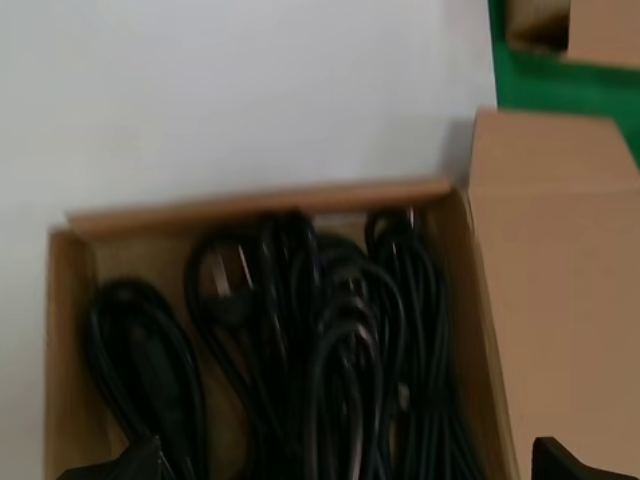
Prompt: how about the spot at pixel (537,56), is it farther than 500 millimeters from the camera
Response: No.

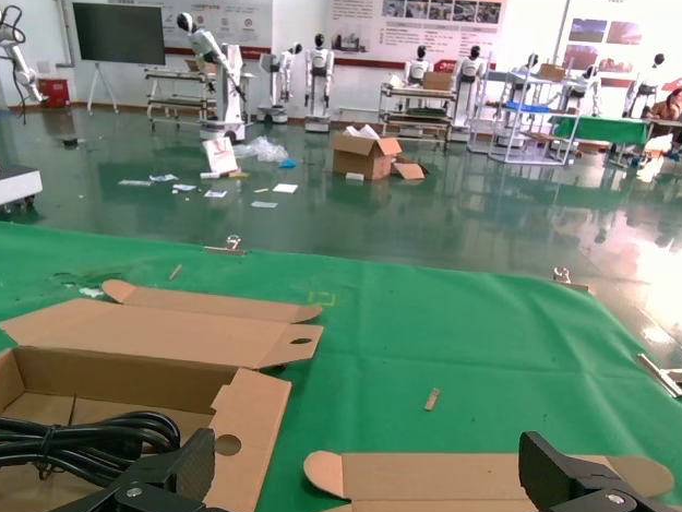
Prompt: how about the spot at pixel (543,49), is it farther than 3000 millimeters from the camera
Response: Yes.

